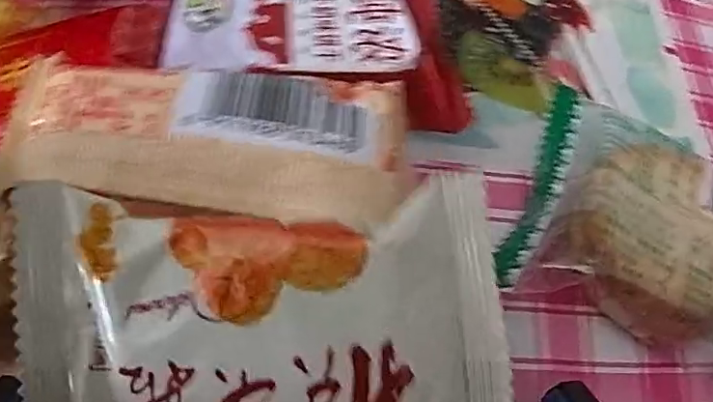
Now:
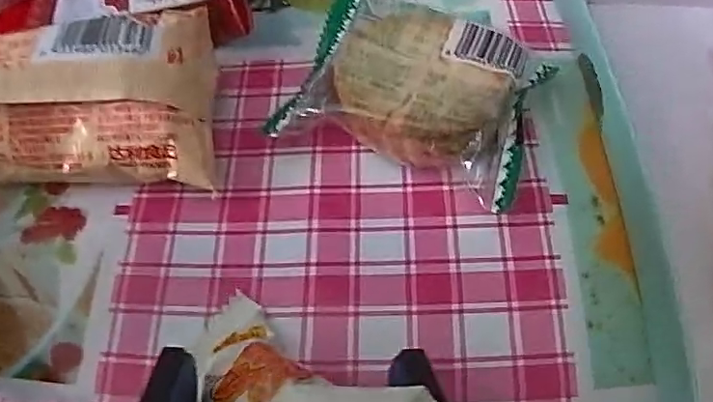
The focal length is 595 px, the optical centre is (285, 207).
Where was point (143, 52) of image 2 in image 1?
[352, 150]
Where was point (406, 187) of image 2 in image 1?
[643, 368]
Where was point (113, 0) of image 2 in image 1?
[265, 44]
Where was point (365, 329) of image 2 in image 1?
out of view
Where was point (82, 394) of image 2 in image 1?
out of view
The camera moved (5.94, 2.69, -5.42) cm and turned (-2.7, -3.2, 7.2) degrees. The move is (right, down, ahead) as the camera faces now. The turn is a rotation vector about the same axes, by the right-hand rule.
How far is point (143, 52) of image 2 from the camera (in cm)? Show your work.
Same point in image 1: (352, 150)
Lens distortion: too large to triangulate
Estimated depth ≈ 16.7 cm
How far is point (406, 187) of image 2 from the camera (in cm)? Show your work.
Same point in image 1: (643, 368)
Lens distortion: too large to triangulate
Estimated depth ≈ 16.8 cm
